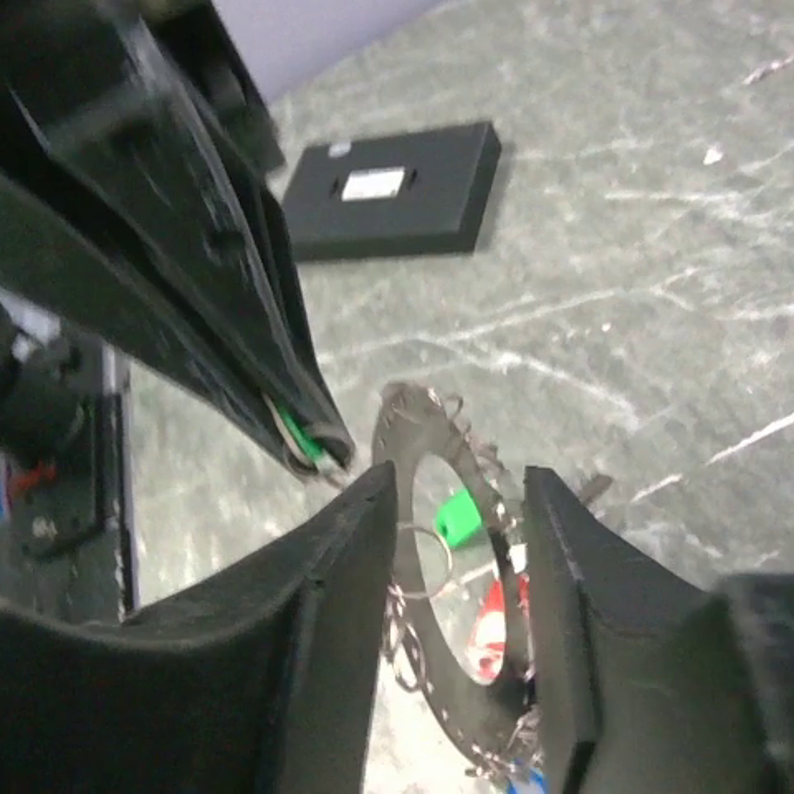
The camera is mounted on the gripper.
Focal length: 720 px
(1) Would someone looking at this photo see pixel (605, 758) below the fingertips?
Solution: Yes.
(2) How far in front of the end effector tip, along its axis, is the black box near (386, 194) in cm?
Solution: The axial distance from the jaws to the black box near (386, 194) is 34.6 cm.
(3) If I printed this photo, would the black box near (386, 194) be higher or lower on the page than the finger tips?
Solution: In the photo, the black box near (386, 194) appears higher than the finger tips.
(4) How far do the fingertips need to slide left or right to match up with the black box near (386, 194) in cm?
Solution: The off-center distance of the black box near (386, 194) from the gripper centerline is 6.8 cm left.
